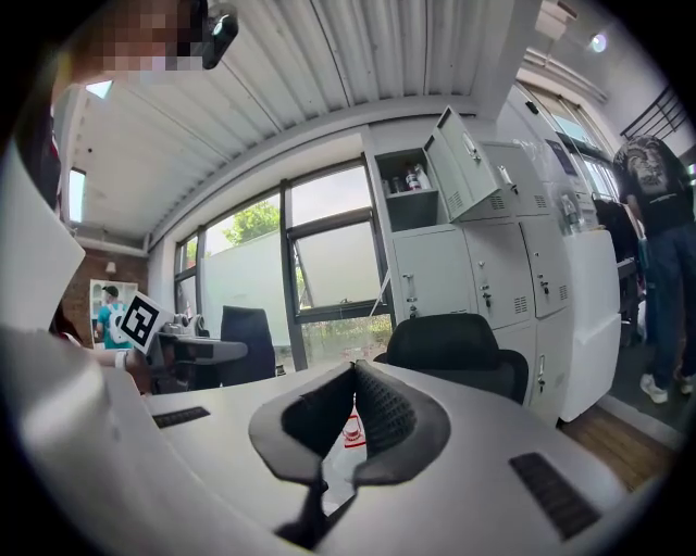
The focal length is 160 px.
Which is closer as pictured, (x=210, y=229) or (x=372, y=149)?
(x=372, y=149)

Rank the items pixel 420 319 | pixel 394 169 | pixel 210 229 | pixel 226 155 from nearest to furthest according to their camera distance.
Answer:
pixel 420 319
pixel 394 169
pixel 226 155
pixel 210 229

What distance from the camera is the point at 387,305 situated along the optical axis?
133.9 cm

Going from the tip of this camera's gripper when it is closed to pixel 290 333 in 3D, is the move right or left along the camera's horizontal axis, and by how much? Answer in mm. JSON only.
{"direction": "left", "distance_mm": 546}

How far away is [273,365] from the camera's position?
23.6 centimetres

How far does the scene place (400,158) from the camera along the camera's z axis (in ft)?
2.33

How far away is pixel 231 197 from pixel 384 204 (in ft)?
6.94

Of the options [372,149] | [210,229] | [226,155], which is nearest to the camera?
[372,149]

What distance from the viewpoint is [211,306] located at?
1.94 meters

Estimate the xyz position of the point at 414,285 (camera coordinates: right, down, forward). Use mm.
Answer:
(253, 12, 609)

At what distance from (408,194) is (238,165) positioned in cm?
190.5

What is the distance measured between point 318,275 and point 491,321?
4.647ft

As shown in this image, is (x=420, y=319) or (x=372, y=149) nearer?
(x=420, y=319)

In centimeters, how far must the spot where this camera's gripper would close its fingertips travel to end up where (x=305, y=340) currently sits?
161.1

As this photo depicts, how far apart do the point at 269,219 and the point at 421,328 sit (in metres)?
1.93

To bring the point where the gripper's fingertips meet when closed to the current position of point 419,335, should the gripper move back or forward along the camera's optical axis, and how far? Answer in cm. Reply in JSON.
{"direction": "forward", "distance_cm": 40.4}

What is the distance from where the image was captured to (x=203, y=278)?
2.02 metres

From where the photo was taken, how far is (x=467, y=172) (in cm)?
44.6

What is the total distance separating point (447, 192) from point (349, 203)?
1.13m

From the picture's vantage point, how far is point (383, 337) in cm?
140.0

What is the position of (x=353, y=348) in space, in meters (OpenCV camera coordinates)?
(0.044, 0.609, 1.457)

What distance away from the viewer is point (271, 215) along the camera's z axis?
1.75 metres

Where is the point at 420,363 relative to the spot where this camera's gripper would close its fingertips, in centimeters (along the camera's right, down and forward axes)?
(24.5, 21.9, 38.8)

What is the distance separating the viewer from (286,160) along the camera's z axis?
141.0cm

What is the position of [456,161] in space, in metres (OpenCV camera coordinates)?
(0.408, -0.461, 0.480)

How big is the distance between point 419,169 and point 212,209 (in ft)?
8.46

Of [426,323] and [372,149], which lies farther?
[372,149]
